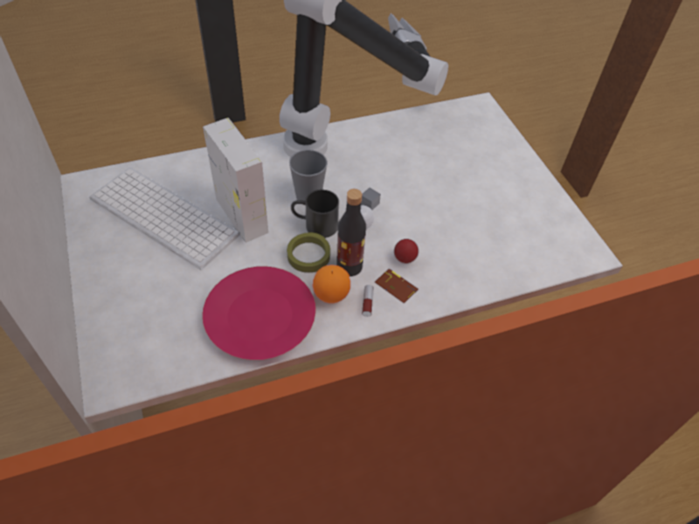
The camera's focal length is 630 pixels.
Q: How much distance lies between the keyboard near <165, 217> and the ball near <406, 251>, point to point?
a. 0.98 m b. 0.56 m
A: b. 0.56 m
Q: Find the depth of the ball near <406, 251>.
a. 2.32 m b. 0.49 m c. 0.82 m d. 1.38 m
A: d. 1.38 m
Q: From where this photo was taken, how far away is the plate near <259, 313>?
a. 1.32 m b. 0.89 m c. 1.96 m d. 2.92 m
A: a. 1.32 m
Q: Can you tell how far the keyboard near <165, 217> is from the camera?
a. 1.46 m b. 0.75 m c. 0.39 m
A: a. 1.46 m
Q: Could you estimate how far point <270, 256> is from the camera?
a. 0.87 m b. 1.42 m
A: b. 1.42 m
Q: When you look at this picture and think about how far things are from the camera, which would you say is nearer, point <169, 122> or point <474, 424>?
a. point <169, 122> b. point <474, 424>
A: b. point <474, 424>
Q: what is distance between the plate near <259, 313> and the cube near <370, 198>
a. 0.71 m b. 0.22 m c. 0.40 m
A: c. 0.40 m
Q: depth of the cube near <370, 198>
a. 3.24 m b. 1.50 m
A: b. 1.50 m
